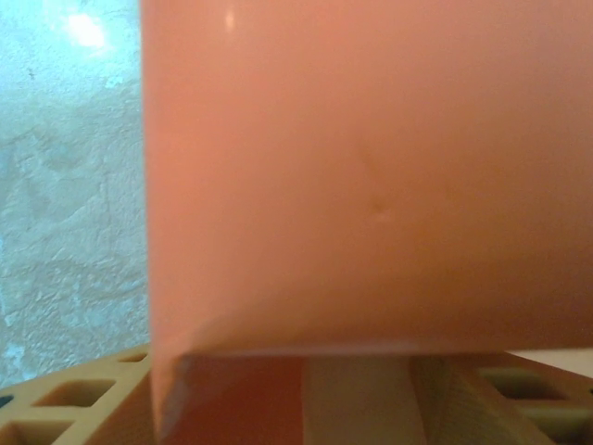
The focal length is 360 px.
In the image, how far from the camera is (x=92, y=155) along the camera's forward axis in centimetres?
11.2

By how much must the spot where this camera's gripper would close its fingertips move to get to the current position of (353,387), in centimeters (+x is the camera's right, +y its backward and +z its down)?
(1.6, -0.3, 1.1)

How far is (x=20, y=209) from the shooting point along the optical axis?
11.2cm

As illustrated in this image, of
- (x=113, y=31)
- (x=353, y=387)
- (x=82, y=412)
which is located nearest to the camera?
(x=82, y=412)

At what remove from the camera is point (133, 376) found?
7.2cm

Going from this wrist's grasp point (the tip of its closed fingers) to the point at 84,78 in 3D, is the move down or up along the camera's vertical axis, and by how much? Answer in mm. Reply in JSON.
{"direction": "up", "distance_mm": 80}

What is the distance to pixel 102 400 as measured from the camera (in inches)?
2.50

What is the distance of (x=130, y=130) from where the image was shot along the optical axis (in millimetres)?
112

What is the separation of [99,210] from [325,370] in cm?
8.1

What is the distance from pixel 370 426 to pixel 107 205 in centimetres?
9.8

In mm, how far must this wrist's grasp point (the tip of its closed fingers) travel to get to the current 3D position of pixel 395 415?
32

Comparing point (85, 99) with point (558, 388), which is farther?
point (85, 99)

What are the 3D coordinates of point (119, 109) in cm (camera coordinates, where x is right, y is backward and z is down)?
(-5.5, -11.3, -3.5)

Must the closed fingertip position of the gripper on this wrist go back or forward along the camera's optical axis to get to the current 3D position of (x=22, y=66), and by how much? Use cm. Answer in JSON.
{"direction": "forward", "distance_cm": 2.6}

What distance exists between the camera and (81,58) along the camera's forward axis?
0.117m

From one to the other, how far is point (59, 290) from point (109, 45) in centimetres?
7.9

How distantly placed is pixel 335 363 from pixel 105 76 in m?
0.113

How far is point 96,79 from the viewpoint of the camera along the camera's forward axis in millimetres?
116

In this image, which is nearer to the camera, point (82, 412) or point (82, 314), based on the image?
point (82, 412)

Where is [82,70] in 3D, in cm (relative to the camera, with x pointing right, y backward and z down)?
(-6.8, -11.7, -4.9)

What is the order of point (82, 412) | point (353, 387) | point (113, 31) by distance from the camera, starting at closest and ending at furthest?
point (82, 412), point (353, 387), point (113, 31)

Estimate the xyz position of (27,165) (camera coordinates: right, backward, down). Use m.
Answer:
(-0.085, -0.114, -0.017)

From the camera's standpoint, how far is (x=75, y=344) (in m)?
0.104

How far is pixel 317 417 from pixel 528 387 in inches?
2.05

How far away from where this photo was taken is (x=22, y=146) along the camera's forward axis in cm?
11.5

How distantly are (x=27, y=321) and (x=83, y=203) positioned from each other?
3.8cm
